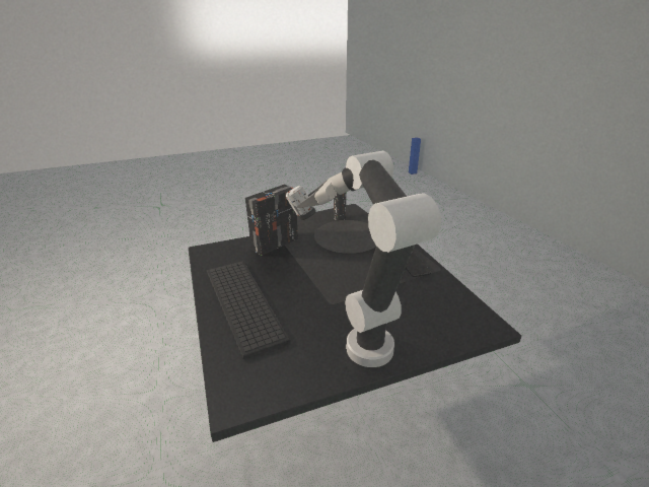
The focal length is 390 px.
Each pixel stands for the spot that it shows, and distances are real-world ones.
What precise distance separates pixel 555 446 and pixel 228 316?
155.6 cm

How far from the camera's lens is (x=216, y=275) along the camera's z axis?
128.0 cm

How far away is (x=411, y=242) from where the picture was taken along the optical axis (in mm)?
710

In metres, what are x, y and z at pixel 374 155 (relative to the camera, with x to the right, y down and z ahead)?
(0.138, -0.241, 1.064)

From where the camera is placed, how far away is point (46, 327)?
2.372 m

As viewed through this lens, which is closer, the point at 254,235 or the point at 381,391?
the point at 254,235

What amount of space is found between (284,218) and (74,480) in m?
1.384

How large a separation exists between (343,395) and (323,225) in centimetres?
80.2

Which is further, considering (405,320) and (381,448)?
(381,448)

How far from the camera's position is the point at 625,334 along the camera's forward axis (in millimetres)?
2267

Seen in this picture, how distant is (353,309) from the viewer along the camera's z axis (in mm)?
920

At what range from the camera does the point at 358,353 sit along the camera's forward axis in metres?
0.953

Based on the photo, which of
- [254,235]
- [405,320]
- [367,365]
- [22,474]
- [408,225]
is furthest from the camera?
[22,474]

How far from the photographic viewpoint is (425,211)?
0.701m

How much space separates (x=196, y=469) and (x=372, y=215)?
4.824ft

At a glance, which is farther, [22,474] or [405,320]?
[22,474]

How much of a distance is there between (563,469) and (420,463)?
1.921 ft

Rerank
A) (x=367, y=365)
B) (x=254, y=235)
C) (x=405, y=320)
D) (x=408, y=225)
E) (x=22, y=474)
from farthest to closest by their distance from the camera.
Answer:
(x=22, y=474)
(x=254, y=235)
(x=405, y=320)
(x=367, y=365)
(x=408, y=225)

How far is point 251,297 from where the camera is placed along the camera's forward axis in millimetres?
1176

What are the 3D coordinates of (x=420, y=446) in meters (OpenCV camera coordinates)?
(0.419, 0.888, 1.689)

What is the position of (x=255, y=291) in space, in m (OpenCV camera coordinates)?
(-0.216, 0.150, 1.202)

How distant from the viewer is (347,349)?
99.2 centimetres

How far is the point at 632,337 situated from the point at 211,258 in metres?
2.404
